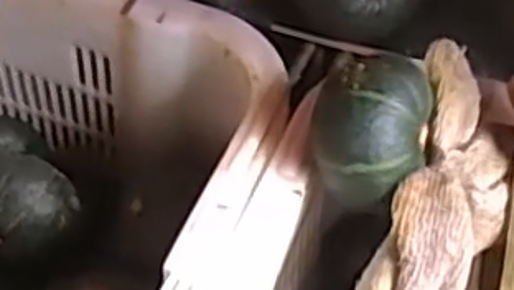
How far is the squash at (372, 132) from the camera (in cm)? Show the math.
Edge pixels: (372, 55), (372, 208)
Real size ≈ 8.1 cm
Size in pixels = 208 − 55 = 153 px
Focal length ≈ 920 px
Depth = focal length × real size ÷ size in pixels = 920 × 8.1 ÷ 153 = 48.7 cm
